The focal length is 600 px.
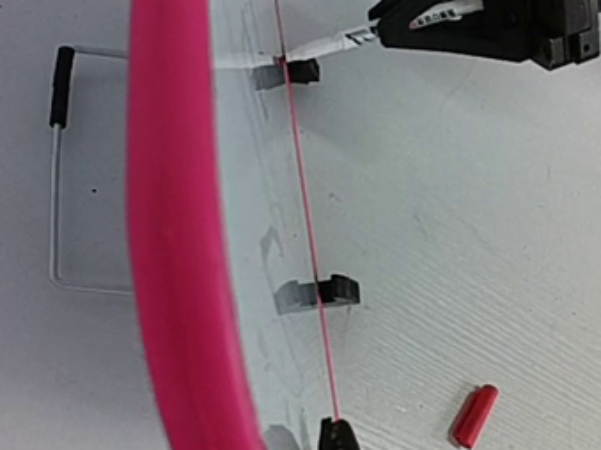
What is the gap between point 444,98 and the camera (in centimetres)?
44.4

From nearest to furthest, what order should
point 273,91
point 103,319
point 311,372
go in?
point 103,319 < point 311,372 < point 273,91

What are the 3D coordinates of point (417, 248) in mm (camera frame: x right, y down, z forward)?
(76, 16, 388)

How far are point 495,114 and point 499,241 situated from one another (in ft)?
0.36

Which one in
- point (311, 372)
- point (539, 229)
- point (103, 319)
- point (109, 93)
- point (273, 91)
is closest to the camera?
point (103, 319)

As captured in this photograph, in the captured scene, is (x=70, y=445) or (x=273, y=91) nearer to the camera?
(x=70, y=445)

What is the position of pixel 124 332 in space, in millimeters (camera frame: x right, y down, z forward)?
(-94, 59, 315)

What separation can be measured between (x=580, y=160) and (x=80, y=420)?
41.7 cm

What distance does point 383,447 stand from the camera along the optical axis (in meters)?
0.33

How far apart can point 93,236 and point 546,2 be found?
27.3 cm

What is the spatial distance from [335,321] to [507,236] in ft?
0.48

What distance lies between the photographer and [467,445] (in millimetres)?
341

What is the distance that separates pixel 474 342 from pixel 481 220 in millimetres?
89

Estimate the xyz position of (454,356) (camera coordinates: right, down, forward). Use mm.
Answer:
(96, 84, 367)

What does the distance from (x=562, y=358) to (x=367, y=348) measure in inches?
5.81

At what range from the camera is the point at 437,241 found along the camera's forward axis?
1.295 ft

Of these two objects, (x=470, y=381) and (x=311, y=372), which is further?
(x=470, y=381)

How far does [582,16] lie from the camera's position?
0.26 metres

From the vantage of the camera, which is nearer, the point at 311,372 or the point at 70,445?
the point at 70,445

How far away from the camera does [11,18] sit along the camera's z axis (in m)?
0.36

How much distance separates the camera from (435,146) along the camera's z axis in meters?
0.42

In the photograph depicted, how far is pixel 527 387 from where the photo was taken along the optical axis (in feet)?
1.23

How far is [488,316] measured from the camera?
1.260ft
